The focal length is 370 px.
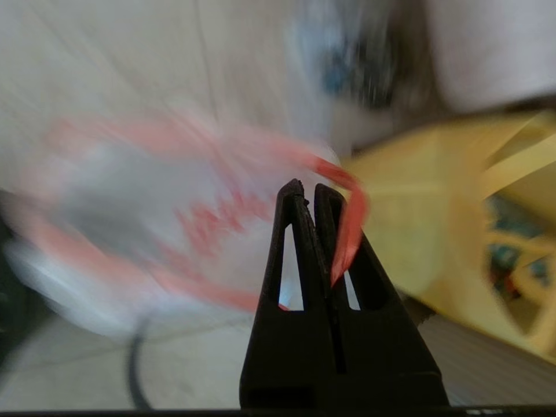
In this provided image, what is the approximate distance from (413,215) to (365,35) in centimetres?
29.0

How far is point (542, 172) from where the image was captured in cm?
33.8

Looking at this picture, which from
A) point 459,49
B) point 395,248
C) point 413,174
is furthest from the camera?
point 395,248

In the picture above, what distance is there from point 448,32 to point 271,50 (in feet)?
1.191

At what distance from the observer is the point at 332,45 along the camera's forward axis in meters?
0.556

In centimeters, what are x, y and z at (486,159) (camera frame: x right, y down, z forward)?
(19.0, -4.5, 33.4)

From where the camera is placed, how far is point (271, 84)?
23.33 inches

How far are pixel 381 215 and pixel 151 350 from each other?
1.307 ft

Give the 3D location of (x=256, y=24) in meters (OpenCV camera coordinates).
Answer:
(-0.033, -0.289, 0.583)

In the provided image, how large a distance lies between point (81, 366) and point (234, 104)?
45.7 cm

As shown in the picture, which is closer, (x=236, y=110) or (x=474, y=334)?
(x=474, y=334)

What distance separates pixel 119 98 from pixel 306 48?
0.962ft

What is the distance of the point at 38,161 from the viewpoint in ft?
1.762

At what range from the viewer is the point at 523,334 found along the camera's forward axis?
1.095ft

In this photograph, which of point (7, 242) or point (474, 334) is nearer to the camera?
point (7, 242)

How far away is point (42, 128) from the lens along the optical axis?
529 millimetres

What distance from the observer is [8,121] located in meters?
0.519

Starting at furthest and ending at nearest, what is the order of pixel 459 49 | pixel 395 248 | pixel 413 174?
pixel 395 248 → pixel 413 174 → pixel 459 49

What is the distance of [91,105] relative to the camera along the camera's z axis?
0.539 metres

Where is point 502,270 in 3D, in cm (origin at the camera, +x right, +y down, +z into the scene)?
(24.3, 6.7, 39.6)

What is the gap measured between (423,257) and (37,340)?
0.554 meters

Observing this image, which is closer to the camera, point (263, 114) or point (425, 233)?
point (425, 233)

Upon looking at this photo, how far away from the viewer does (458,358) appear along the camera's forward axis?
44.9cm
